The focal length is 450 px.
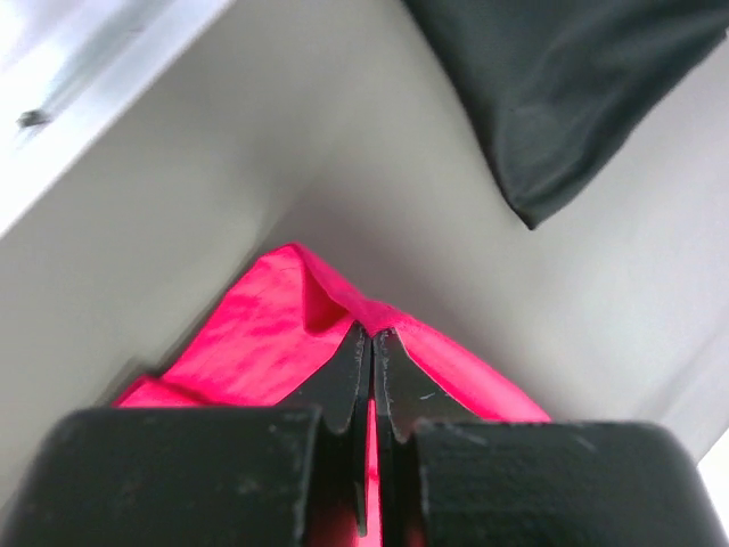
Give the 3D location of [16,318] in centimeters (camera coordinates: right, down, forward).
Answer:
(-14.0, 1.7, 17.4)

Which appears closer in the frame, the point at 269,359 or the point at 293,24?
the point at 293,24

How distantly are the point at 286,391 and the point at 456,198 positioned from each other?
5.73 inches

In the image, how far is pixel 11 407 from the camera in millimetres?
186

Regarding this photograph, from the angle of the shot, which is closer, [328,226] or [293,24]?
[293,24]

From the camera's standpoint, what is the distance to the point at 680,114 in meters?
0.34

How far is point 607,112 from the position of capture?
0.26 metres

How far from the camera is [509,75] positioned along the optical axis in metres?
0.21

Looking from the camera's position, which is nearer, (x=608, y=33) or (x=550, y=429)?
(x=550, y=429)

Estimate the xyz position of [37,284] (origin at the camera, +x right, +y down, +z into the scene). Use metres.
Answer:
(-0.130, 0.004, 0.172)

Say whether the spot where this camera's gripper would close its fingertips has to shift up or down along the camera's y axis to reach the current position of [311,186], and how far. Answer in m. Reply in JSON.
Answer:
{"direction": "up", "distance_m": 0.061}

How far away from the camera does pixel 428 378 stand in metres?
0.10

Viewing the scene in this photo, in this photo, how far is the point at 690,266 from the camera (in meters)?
0.46

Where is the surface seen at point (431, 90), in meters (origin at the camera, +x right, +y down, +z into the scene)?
(0.031, -0.092, 0.223)

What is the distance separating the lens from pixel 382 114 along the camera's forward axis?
0.707 feet

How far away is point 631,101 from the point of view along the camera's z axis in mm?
272

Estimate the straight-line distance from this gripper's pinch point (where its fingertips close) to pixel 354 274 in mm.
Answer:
100

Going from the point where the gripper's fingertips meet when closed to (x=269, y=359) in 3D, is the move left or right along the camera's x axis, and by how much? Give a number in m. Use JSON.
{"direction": "left", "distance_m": 0.053}

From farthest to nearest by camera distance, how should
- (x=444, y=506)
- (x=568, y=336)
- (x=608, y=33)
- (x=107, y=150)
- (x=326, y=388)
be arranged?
(x=568, y=336) → (x=608, y=33) → (x=107, y=150) → (x=326, y=388) → (x=444, y=506)

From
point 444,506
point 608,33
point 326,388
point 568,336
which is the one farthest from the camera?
point 568,336

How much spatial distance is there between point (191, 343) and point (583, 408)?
16.82 inches

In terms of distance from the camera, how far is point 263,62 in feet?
0.59

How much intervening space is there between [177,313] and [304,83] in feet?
0.39

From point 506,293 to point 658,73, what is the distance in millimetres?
168

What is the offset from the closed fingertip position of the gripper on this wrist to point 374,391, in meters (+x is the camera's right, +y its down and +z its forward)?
(0.000, 0.004, -0.060)

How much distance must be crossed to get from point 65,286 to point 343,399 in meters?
0.15

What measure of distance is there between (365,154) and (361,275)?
0.07m
